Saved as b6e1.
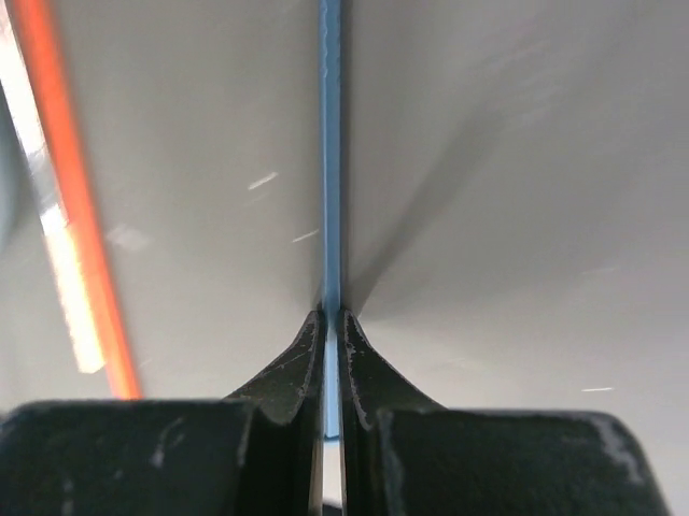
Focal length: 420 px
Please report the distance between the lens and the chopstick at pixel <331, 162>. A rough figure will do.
Roughly 108 millimetres
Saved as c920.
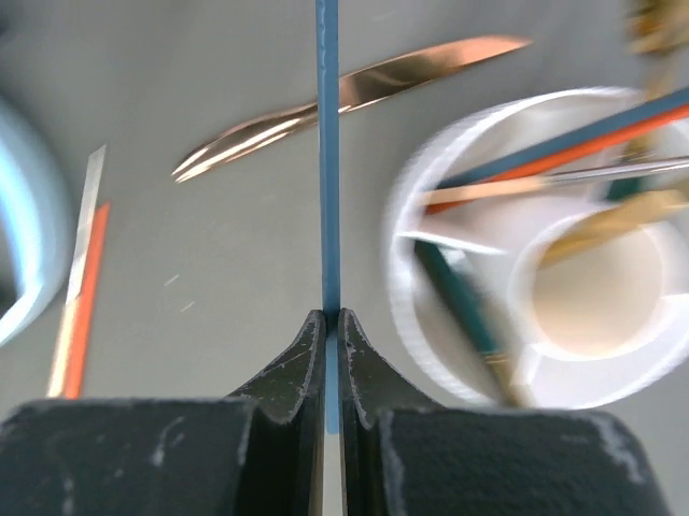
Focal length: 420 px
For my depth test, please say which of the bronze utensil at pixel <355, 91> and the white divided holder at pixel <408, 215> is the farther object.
The bronze utensil
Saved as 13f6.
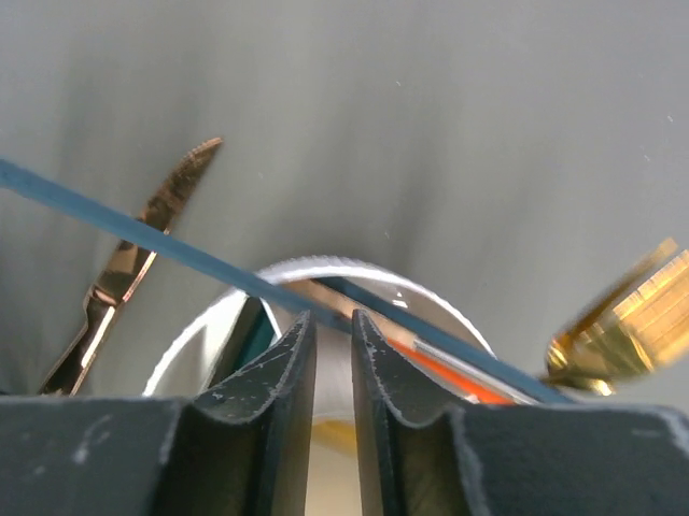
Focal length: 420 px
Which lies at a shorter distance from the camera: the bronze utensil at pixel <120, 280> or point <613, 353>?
Point <613, 353>
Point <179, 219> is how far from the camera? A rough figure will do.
Roughly 236 millimetres
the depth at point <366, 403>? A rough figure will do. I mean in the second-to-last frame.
Roughly 72 millimetres
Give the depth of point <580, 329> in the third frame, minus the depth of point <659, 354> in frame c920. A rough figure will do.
-84 millimetres
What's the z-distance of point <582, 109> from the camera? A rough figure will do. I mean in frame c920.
Roughly 186 millimetres
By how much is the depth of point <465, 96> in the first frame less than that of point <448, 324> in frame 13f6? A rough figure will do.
74 millimetres
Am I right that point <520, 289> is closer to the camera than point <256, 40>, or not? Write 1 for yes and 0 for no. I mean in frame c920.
1
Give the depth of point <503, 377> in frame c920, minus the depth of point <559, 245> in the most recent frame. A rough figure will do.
-65 millimetres
